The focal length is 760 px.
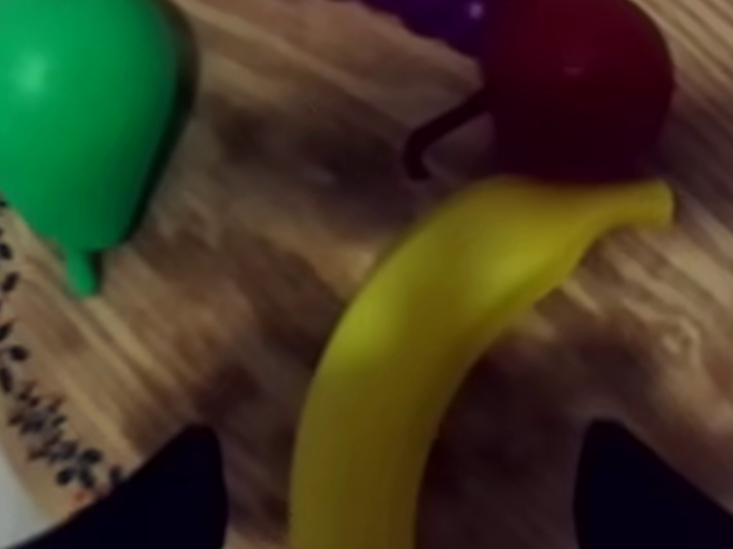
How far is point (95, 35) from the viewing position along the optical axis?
0.17 metres

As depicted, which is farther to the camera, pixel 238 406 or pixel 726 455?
pixel 238 406

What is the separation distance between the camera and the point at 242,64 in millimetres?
211

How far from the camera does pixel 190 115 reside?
0.21 m

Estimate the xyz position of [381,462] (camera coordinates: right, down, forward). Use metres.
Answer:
(0.003, 0.042, 0.165)

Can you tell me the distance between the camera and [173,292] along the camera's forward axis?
213 millimetres

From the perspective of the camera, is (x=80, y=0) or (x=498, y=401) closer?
(x=80, y=0)

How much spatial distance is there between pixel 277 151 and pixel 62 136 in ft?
0.20

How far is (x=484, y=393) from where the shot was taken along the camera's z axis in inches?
7.56

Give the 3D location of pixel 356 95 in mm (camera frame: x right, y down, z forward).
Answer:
(-3, -49, 202)

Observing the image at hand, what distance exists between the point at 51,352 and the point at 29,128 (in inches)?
3.00

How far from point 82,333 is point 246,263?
57 mm

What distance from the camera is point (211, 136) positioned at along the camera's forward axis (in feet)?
0.70

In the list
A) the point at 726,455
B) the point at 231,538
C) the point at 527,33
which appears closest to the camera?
the point at 527,33

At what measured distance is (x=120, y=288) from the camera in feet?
0.71

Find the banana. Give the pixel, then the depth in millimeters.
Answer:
(416, 370), 165 millimeters

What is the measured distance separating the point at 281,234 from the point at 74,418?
0.279 ft

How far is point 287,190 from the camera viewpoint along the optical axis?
20.6 centimetres
